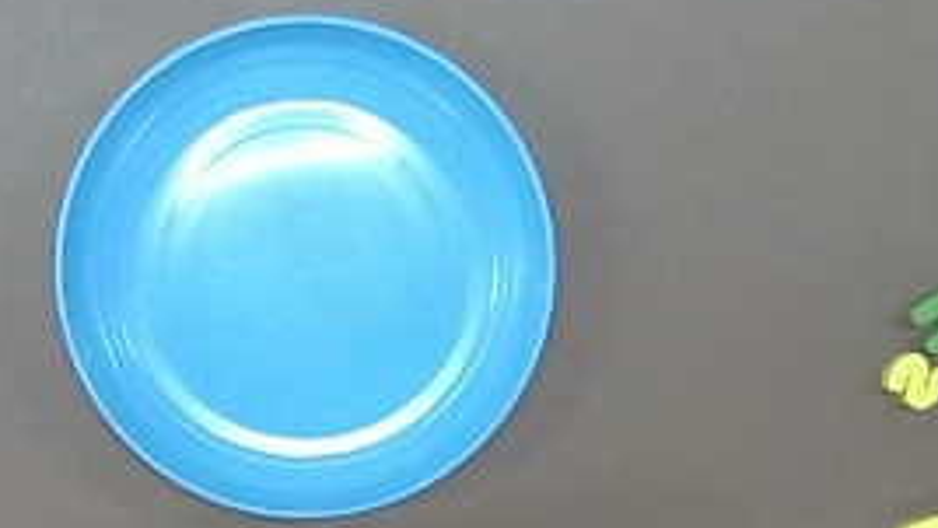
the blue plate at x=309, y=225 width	19.7 centimetres
